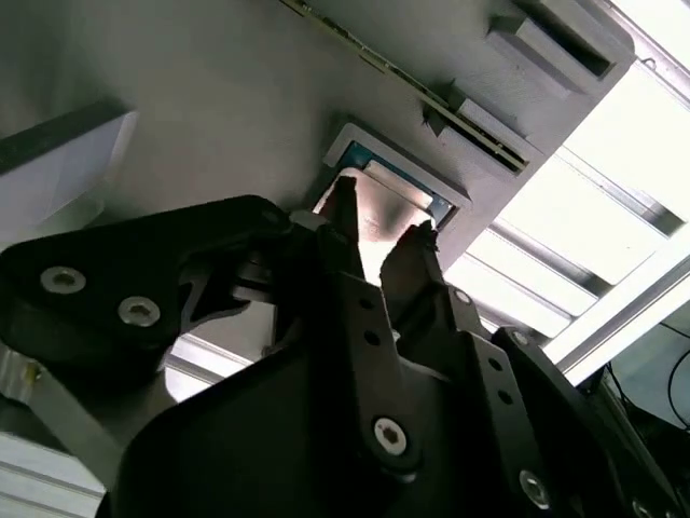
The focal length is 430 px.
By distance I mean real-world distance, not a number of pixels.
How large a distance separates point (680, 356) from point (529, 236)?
130.9 cm

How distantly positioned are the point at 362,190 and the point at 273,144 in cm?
3.9

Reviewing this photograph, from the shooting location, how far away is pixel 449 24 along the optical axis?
0.14 meters

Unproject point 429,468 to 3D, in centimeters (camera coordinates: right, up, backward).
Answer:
(1.4, -3.3, -6.7)

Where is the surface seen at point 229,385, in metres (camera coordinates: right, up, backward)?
(-0.018, -0.021, -0.069)

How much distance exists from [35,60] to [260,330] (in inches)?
5.59

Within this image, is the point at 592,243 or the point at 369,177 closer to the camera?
the point at 369,177

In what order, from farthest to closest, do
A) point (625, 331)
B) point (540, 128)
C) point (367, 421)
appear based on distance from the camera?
point (625, 331) → point (540, 128) → point (367, 421)

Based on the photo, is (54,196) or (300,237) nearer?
(300,237)

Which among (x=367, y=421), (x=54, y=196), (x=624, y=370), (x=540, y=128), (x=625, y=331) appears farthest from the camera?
(x=624, y=370)

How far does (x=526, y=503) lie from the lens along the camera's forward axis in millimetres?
62

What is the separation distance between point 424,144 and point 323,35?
0.05 metres

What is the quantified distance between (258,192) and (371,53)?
0.07m

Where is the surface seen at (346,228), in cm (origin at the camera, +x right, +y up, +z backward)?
(0.1, 0.8, -12.6)

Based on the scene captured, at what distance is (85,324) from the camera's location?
2.49 inches

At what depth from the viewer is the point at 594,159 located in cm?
17.1

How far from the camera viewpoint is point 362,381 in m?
0.07

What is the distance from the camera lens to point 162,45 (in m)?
0.15

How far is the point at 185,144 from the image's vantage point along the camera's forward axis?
0.17 m

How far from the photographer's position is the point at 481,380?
0.280ft

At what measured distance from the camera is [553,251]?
0.639 feet

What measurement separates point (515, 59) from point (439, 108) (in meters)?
0.04

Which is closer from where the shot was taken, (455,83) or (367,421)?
(367,421)
